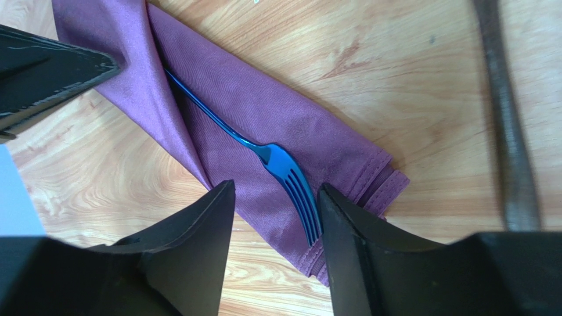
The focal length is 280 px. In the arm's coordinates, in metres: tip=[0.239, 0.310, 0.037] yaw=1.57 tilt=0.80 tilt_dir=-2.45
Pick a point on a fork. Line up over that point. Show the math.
Fork: pixel (278, 161)
Spot straight below the gripper: (289, 181)
Offset right in the picture ≈ -0.008 m
Offset up in the picture ≈ 0.011 m
Picture right, in the arm's axes = (cos(yaw), sin(yaw)) = (cos(1.57), sin(1.57)) = (0.001, 1.000)
Picture up, in the arm's axes = (-sin(yaw), cos(yaw)) = (-1.000, 0.001)
Move = offset right · picture right + offset up · picture up = -0.008 · (0.001, 1.000) + 0.011 · (-1.000, 0.001) = (-0.011, -0.008) m
New position = tip + move = (0.239, 0.310) + (-0.011, -0.008) = (0.228, 0.302) m
Distance to move = √((-0.011)² + (-0.008)²) = 0.014 m
Lined up to begin with (within 0.02 m)? 0.014 < 0.02, so yes
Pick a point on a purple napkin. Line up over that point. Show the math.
Purple napkin: pixel (121, 27)
Spot straight below the gripper: (289, 181)
Offset right in the picture ≈ -0.118 m
Offset up in the picture ≈ 0.089 m
Picture right, in the arm's axes = (cos(yaw), sin(yaw)) = (cos(1.57), sin(1.57)) = (0.001, 1.000)
Picture up, in the arm's axes = (-sin(yaw), cos(yaw)) = (-1.000, 0.001)
Move = offset right · picture right + offset up · picture up = -0.118 · (0.001, 1.000) + 0.089 · (-1.000, 0.001) = (-0.089, -0.118) m
New position = tip + move = (0.239, 0.310) + (-0.089, -0.118) = (0.150, 0.192) m
Distance to move = √((-0.089)² + (-0.118)²) = 0.148 m
Lined up to begin with (within 0.02 m)? 0.148 ≥ 0.02, so no
